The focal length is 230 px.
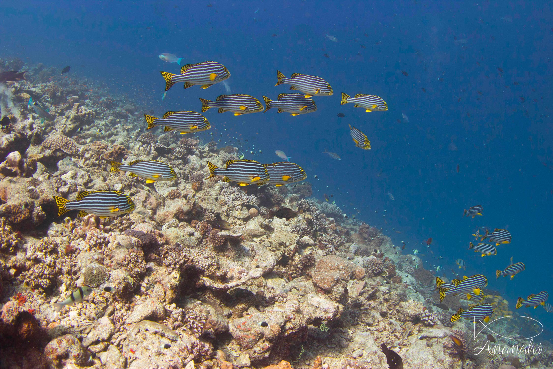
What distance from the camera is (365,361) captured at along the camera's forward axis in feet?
16.0

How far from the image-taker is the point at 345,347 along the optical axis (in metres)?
5.23

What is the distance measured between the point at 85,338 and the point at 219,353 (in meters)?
1.85

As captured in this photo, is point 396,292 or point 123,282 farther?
point 396,292

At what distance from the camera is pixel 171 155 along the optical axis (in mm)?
10664

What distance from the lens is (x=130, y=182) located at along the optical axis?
24.4ft

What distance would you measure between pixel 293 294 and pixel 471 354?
5.80 meters

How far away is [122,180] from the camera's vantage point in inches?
291

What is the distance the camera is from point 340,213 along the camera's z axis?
20531mm

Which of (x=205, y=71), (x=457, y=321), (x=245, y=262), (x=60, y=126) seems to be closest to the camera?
(x=205, y=71)

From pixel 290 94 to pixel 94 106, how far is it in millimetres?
20716

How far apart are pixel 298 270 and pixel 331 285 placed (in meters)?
1.05

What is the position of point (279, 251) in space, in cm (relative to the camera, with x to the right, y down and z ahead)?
(7, 194, 655)

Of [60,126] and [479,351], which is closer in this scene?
[479,351]

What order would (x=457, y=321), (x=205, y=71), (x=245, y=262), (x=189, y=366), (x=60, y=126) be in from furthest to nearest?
1. (x=60, y=126)
2. (x=457, y=321)
3. (x=245, y=262)
4. (x=205, y=71)
5. (x=189, y=366)

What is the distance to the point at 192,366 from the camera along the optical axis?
2881 millimetres

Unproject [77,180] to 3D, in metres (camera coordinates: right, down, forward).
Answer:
(-6.11, -0.11, 6.95)

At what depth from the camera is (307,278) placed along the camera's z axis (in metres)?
6.61

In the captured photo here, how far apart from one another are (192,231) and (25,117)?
14.1 m

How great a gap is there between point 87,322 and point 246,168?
3.19 m

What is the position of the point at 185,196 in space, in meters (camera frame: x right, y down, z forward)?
(-3.07, 0.40, 7.65)

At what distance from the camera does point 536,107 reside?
244 ft

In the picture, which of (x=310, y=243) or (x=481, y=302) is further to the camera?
(x=481, y=302)
